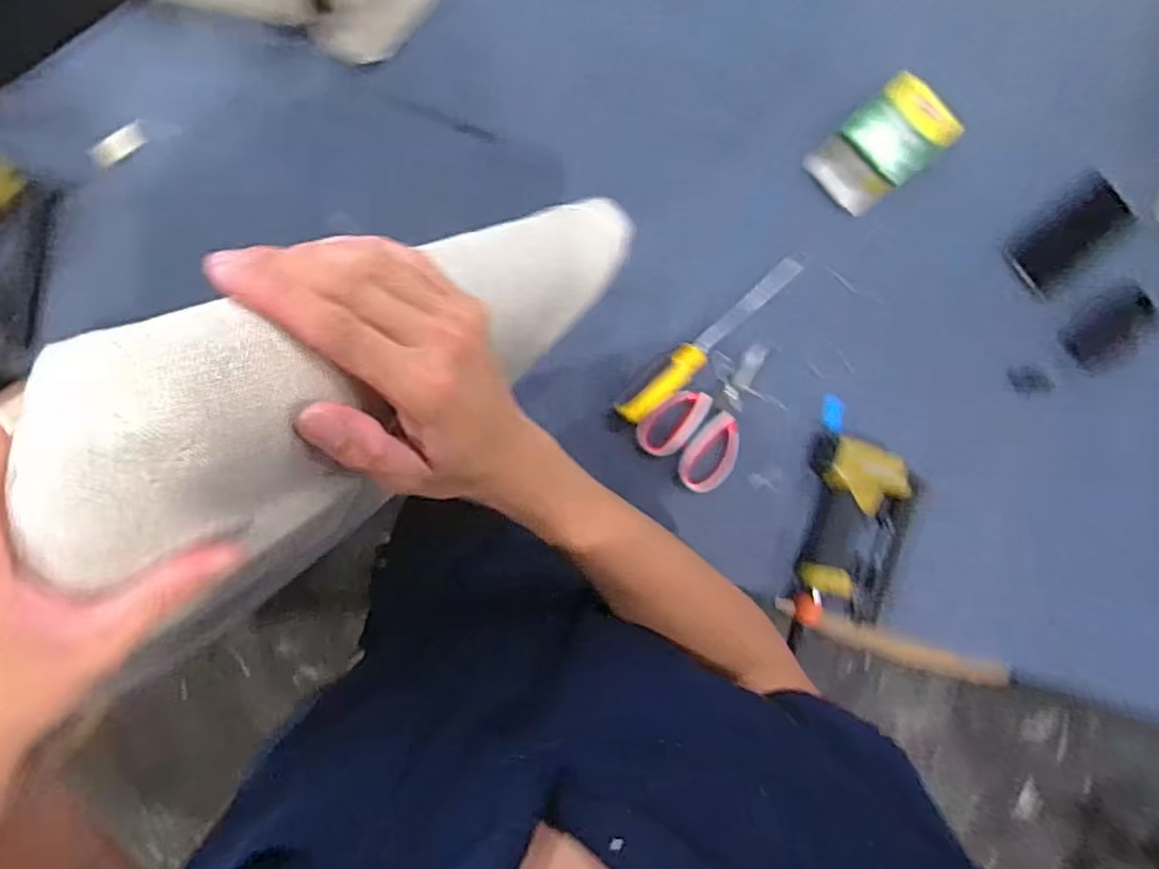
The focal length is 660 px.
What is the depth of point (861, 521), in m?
0.73
